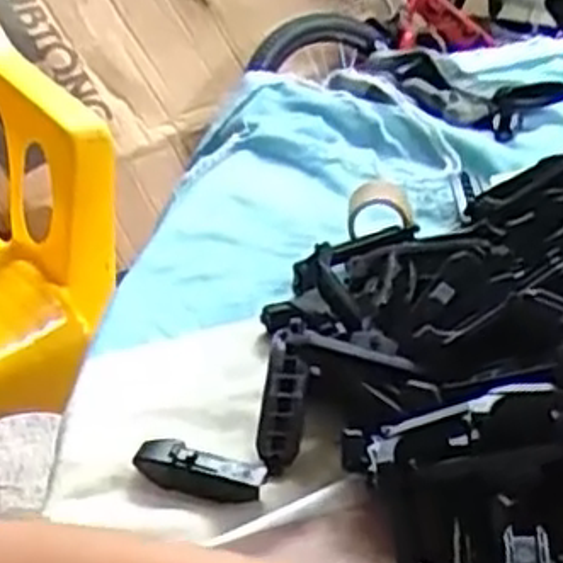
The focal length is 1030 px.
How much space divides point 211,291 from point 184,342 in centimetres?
4.6

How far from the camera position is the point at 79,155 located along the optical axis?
3.967 feet

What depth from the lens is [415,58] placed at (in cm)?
77.5

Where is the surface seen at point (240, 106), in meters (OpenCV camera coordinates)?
(-0.026, -0.114, 0.702)

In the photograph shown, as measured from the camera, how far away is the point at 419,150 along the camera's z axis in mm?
682

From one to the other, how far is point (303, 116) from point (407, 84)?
102 mm

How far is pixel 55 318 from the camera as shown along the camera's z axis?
122.2 cm

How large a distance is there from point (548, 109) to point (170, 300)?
346 millimetres

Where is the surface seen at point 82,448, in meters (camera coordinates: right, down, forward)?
(-0.082, 0.069, 0.426)

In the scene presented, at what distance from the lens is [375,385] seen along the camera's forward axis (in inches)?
16.56

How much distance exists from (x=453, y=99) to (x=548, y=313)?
1.098 ft

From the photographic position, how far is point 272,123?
2.230 ft

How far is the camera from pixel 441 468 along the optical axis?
0.37m

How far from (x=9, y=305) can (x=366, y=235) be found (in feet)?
2.68

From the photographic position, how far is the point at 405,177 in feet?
2.13

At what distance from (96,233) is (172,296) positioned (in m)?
0.75

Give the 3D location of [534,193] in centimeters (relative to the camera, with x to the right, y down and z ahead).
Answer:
(13.4, -4.6, 54.4)

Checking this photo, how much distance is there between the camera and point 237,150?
2.175 ft
